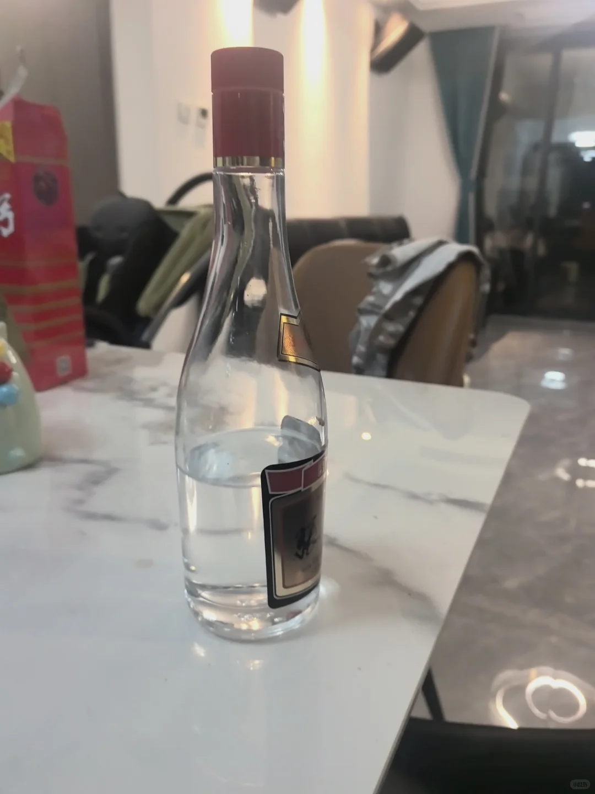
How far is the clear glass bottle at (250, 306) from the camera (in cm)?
29.8
